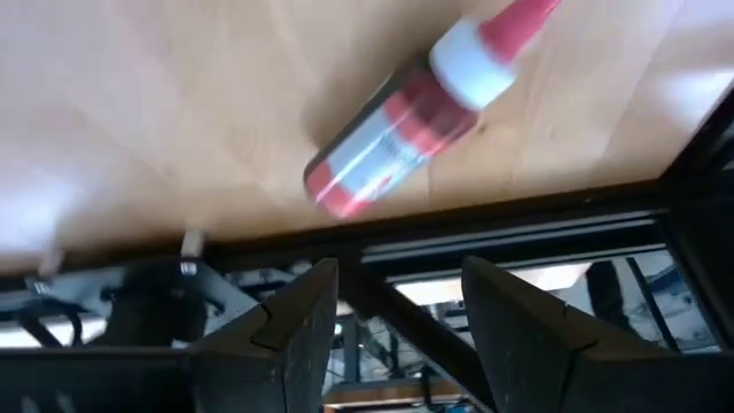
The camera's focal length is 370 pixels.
**I need the actual distance from the point at (10, 131) to the point at (9, 225), not the on-screen one. Use m.**
0.110 metres.

**For the point at (684, 153) and the point at (10, 131), which is farther from the camera?**
The point at (684, 153).

**which one is more distant the point at (440, 243) or the point at (432, 59)**
The point at (440, 243).

